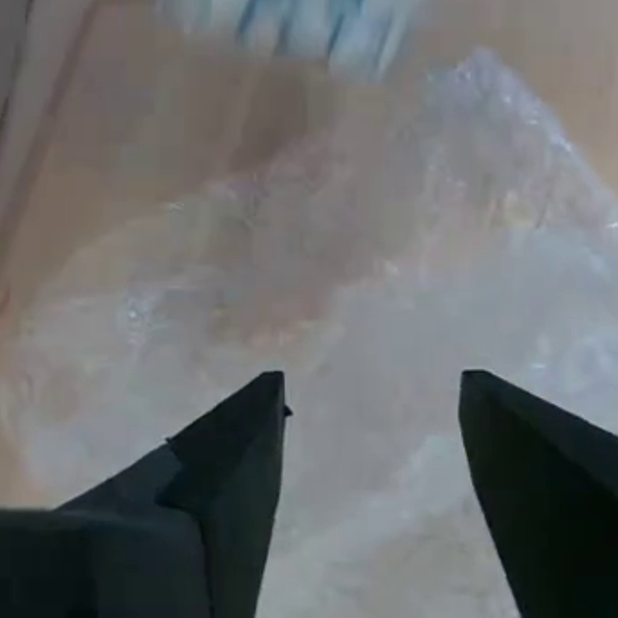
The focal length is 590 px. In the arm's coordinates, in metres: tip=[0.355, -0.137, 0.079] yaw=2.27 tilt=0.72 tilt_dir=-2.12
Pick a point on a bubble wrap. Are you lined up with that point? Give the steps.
Bubble wrap: at (426, 253)
Spot straight below the gripper: (408, 441)
Error right in the image ~ 0.010 m
Error up in the image ~ 0.061 m
Image right, in the arm's axes = (cos(yaw), sin(yaw)) = (cos(2.27), sin(2.27)) = (-0.644, 0.765)
Image up, in the arm's axes = (-sin(yaw), cos(yaw)) = (-0.765, -0.644)
Move = error right * image right + error up * image up = 0.010 * (-0.644, 0.765) + 0.061 * (-0.765, -0.644) = (-0.053, -0.032) m
New position = tip + move = (0.355, -0.137) + (-0.053, -0.032) = (0.302, -0.169) m
Distance to move = sqrt((-0.053)**2 + (-0.032)**2) = 0.062 m
Lined up (within 0.02 m)? 0.062 >= 0.02, so no
